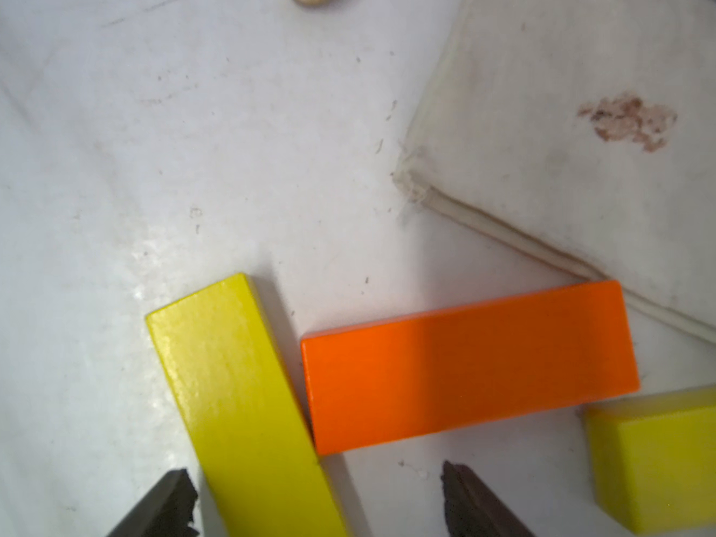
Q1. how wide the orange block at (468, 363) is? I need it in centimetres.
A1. Best guess: 3 cm.

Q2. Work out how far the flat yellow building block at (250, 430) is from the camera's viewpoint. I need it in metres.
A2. 0.10 m.

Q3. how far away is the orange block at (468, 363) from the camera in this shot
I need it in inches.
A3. Around 4 in.

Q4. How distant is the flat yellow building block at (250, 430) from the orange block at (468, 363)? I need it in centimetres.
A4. My estimate is 6 cm.

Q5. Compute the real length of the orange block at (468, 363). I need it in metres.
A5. Approximately 0.09 m.

